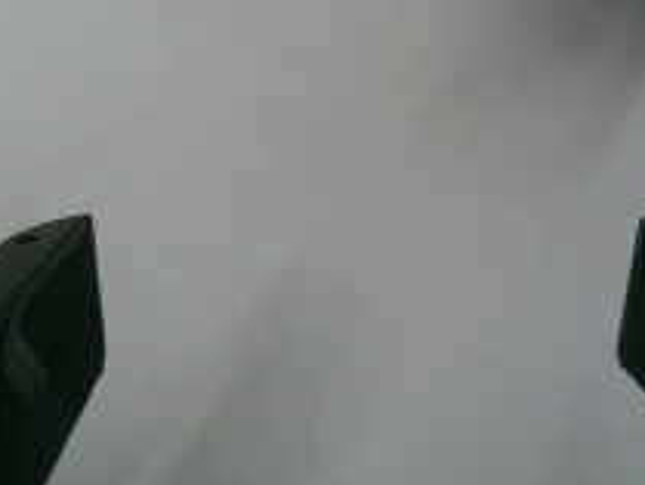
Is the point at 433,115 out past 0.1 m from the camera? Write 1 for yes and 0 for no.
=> 1
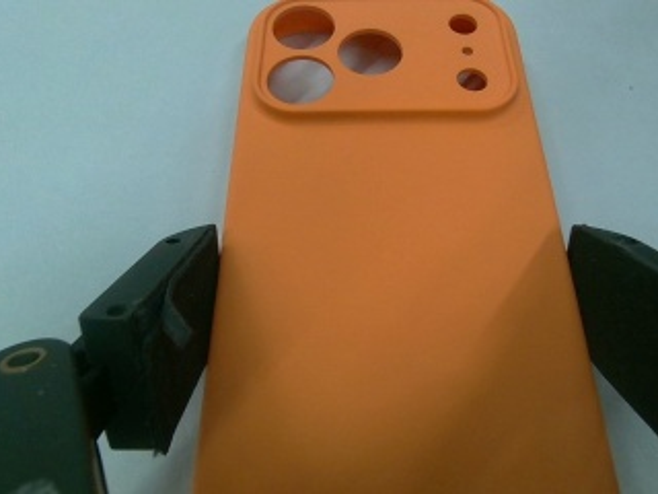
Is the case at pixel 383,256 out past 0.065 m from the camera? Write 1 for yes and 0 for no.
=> 1
